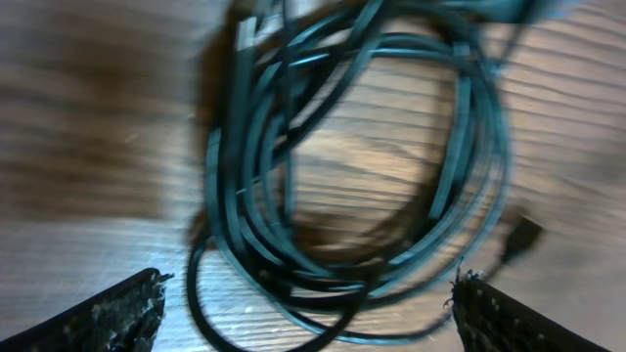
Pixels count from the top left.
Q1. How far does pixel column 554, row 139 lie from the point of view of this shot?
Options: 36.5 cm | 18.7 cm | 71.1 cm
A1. 18.7 cm

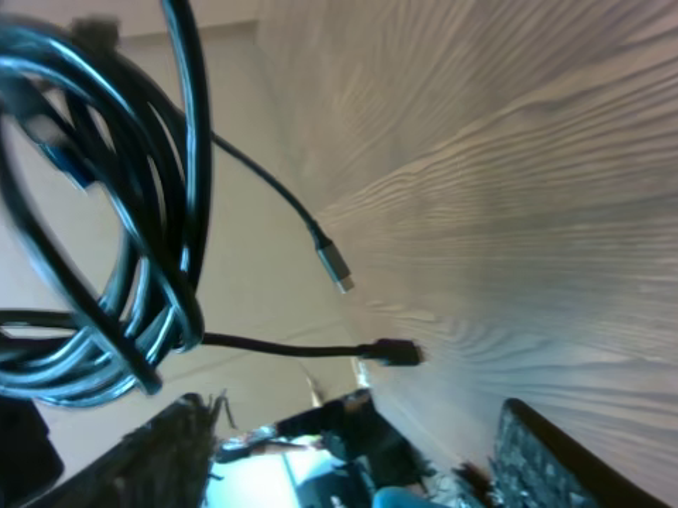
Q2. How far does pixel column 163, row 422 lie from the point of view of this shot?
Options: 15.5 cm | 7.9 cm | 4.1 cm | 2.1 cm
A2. 7.9 cm

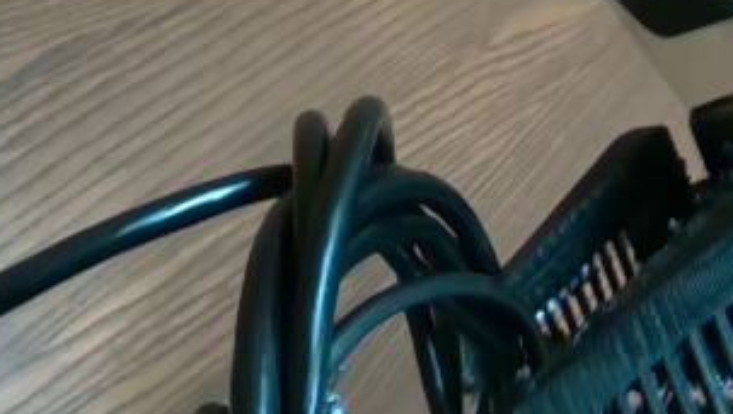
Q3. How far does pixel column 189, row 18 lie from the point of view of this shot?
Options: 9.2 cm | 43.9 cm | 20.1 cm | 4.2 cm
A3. 43.9 cm

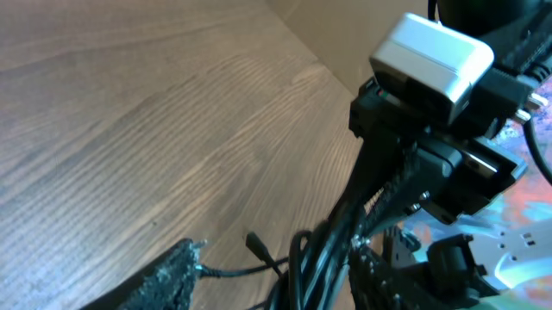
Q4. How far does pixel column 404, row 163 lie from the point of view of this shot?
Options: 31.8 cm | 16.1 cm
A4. 16.1 cm

